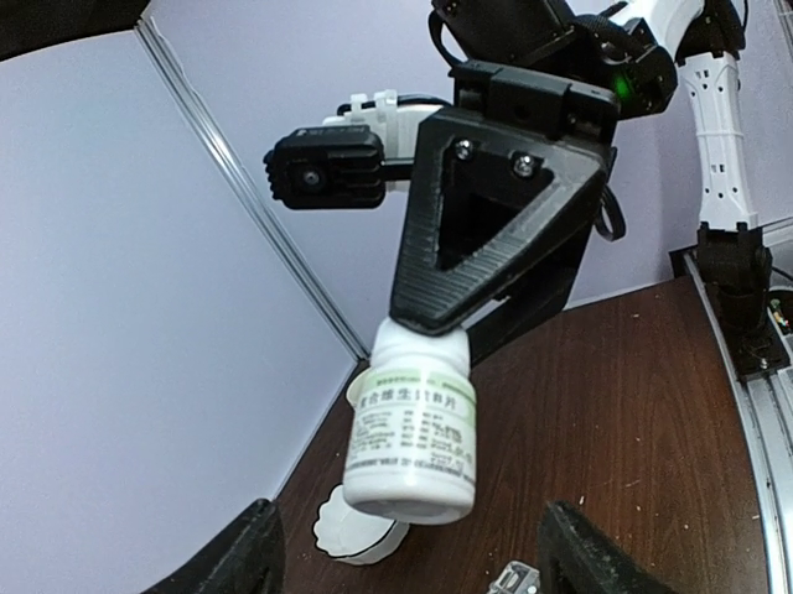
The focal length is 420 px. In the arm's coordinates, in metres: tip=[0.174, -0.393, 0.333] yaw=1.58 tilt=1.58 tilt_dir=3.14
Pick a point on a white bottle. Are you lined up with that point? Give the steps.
White bottle: at (411, 452)
Going straight down, the gripper lands at: (412, 525)
Gap right in the image ≈ 0.014 m
Gap up in the image ≈ -0.001 m
Image right, in the arm's axes = (cos(yaw), sin(yaw)) = (cos(1.58), sin(1.58)) = (-0.009, 1.000)
Image up, in the arm's axes = (-sin(yaw), cos(yaw)) = (-1.000, -0.009)
Move = gap right × image right + gap up × image up = 0.014 × (-0.009, 1.000) + (-0.001) × (-1.000, -0.009) = (0.001, 0.014) m
Target = tip + move = (0.174, -0.393) + (0.001, 0.014) = (0.175, -0.379) m
Length of the move = √(0.001² + 0.014²) = 0.014 m
Lined up (within 0.02 m)? 0.014 < 0.02, so yes
